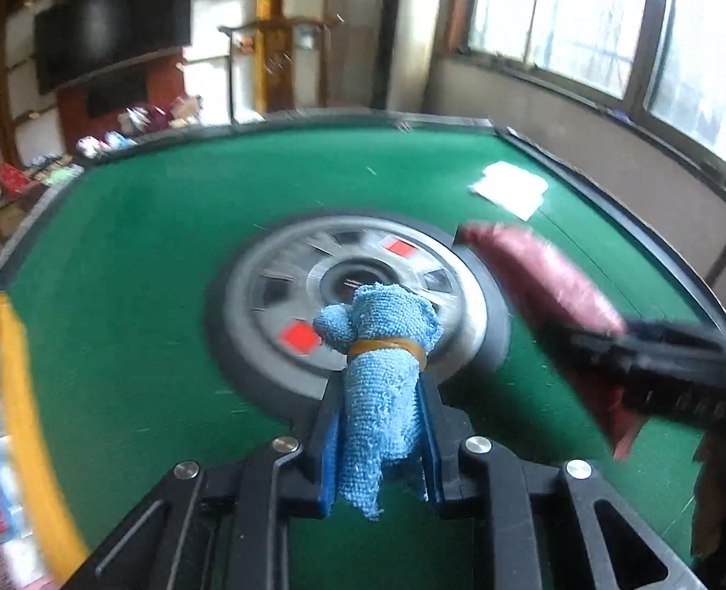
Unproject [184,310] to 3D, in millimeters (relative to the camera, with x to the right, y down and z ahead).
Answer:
(-133, 11, 226)

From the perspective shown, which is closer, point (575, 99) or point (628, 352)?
point (628, 352)

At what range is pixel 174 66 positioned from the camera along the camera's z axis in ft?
5.177

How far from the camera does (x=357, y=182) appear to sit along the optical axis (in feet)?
1.265

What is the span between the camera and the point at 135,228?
0.297 metres

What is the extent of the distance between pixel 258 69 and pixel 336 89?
1.882 feet

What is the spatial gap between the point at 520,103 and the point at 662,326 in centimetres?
164.3

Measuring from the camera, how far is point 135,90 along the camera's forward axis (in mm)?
1570

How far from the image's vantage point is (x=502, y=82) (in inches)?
54.55

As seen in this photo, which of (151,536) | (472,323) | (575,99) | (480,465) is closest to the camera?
(151,536)

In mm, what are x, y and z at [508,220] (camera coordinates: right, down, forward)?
(167, -87, 357)

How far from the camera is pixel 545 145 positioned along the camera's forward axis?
127.0 centimetres

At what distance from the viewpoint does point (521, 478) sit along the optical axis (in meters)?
0.062

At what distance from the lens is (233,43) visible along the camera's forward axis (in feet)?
3.025

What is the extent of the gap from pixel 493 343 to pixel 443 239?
124 millimetres

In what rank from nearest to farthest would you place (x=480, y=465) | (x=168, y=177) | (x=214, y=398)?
(x=480, y=465) < (x=214, y=398) < (x=168, y=177)

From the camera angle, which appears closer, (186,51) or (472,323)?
(472,323)

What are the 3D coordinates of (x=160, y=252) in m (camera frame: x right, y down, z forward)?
(-0.189, -0.038, 0.270)

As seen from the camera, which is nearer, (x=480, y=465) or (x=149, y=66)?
(x=480, y=465)

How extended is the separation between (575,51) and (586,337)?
5.657 ft

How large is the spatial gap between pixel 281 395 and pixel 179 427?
2.61 inches

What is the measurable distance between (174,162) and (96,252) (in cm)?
21.4

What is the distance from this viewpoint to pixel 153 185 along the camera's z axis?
0.366 meters
